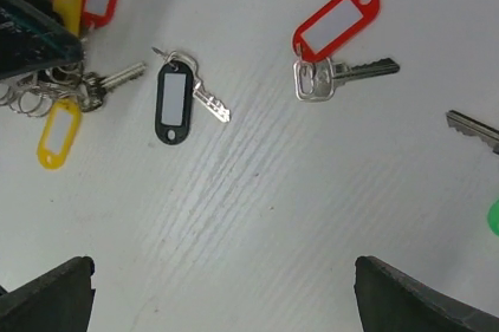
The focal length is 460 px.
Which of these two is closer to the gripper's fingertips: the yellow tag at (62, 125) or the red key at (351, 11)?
The red key.
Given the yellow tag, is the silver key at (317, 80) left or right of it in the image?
Right.
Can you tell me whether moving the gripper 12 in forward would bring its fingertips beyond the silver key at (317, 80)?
Yes.
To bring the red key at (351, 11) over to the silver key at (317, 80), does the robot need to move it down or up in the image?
Down.
